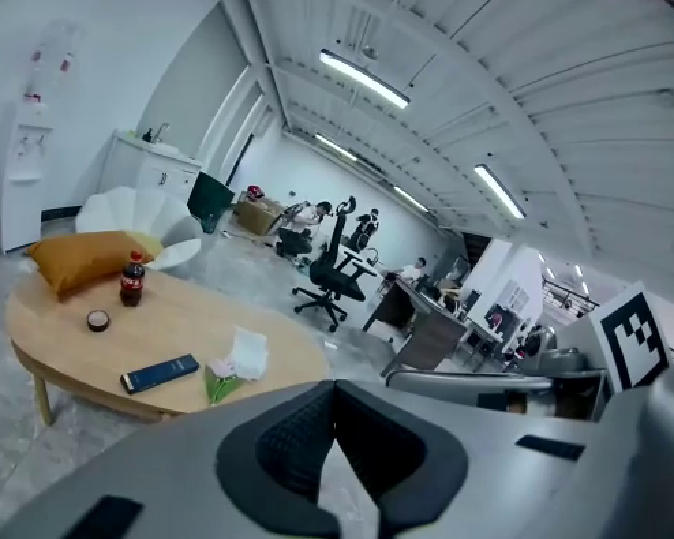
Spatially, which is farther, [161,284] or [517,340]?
[517,340]

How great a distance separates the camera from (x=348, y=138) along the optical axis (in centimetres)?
436.7

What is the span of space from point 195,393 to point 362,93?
12.639ft

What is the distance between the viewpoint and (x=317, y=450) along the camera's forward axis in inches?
3.13

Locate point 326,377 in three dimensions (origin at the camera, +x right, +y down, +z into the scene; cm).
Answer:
(-3.3, 36.3, 64.0)

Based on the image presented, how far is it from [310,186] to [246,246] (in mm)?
2658

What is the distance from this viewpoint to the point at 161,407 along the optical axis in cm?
27.5

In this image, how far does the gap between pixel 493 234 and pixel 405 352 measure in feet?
13.483

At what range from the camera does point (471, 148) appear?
247.6 centimetres

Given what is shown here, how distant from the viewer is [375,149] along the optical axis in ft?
14.556

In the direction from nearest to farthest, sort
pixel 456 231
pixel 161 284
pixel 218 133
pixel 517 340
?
pixel 161 284 < pixel 218 133 < pixel 517 340 < pixel 456 231

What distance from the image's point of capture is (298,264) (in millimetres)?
3249

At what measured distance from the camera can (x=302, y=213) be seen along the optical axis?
310.0 centimetres

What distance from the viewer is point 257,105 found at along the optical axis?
11.234 ft

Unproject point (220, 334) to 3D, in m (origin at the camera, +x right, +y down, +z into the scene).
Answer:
(-0.349, 0.193, 0.547)

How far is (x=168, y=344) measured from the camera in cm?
40.7

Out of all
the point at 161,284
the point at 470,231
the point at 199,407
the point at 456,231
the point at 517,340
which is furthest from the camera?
the point at 456,231

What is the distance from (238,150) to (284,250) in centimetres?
245.7

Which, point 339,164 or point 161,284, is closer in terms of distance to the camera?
point 161,284

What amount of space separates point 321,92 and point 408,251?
395.4 cm

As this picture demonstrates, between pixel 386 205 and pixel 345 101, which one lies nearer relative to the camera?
pixel 345 101

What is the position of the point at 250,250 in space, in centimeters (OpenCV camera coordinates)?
(-120.1, -27.5, 273.5)

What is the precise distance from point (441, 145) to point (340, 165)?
247.4 cm
